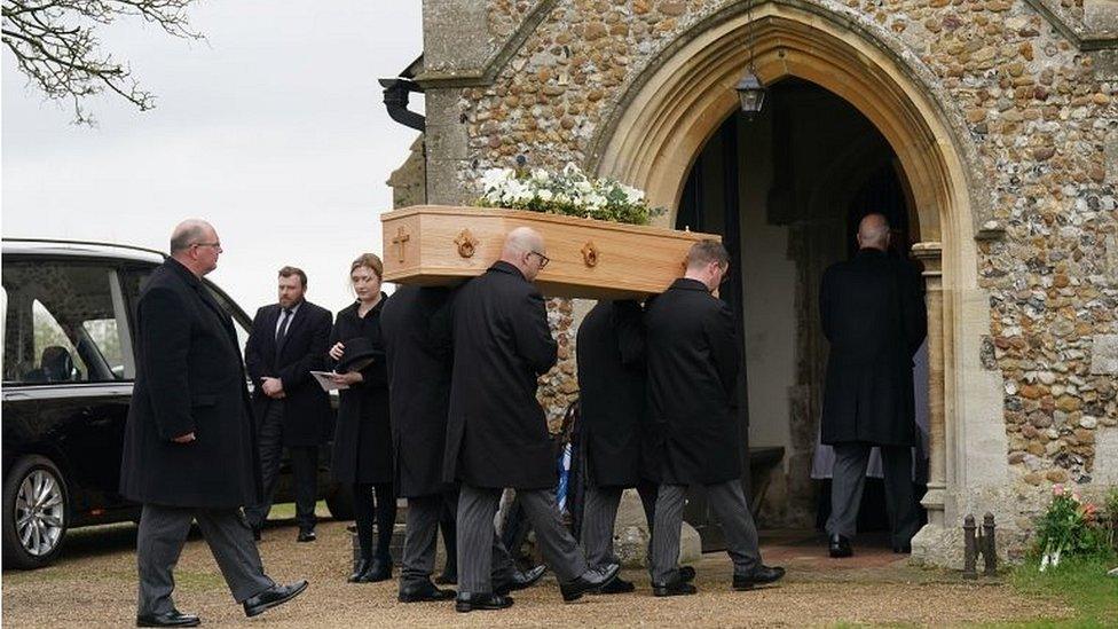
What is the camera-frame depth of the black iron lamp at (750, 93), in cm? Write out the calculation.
Edge pixels: (746, 72), (757, 115)
Actual span parallel to the image plane ≈ 24.1 cm
Span in the image = √((757 − 746)² + (115 − 72)²) = 44 px
Focal length ≈ 2160 px
Depth = focal length × actual span ÷ span in the image = 2160 × 24.1 ÷ 44 = 1183.1 cm
